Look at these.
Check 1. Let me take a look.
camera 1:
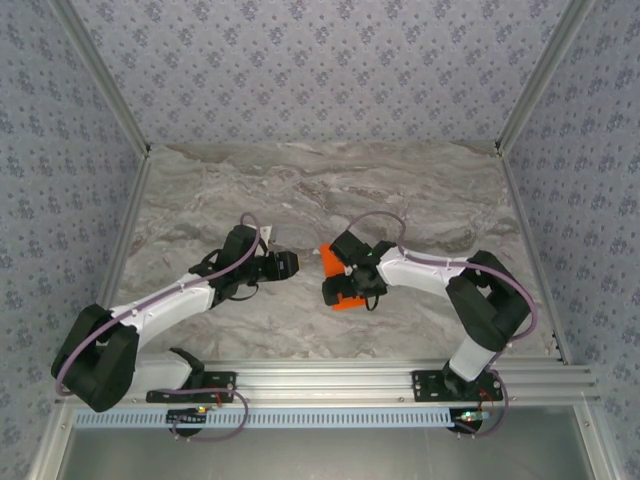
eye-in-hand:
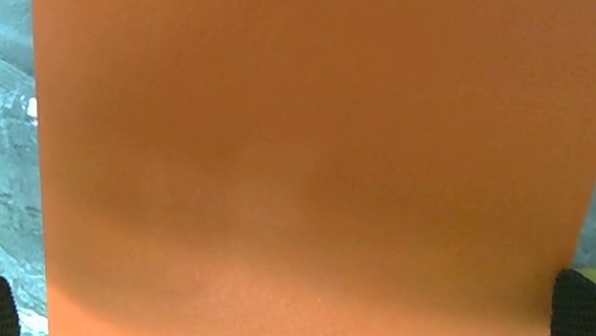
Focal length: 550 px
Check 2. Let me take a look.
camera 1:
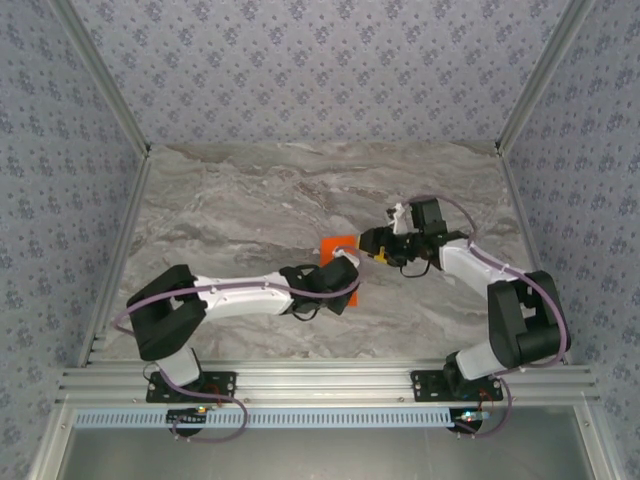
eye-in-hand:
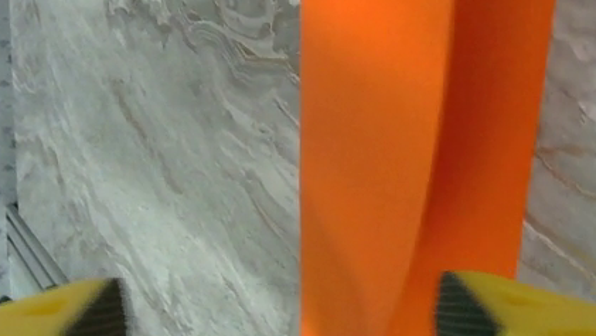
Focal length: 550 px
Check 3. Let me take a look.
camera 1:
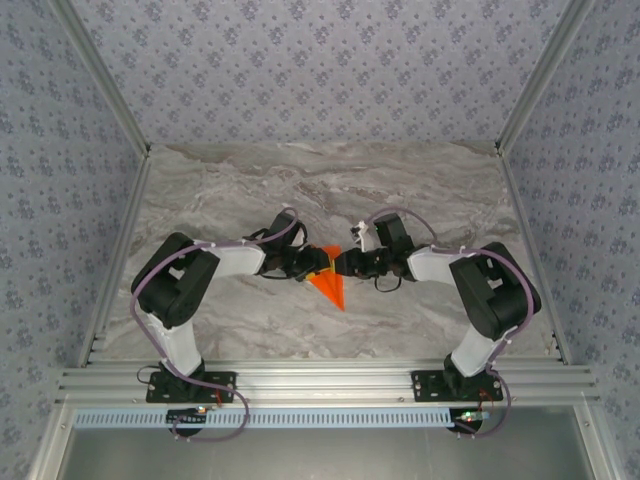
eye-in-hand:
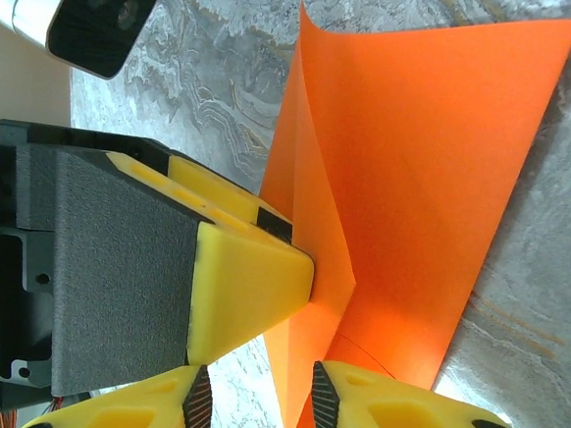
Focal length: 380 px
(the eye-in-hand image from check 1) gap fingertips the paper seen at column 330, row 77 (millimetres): 39
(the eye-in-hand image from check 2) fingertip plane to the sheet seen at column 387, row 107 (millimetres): 94
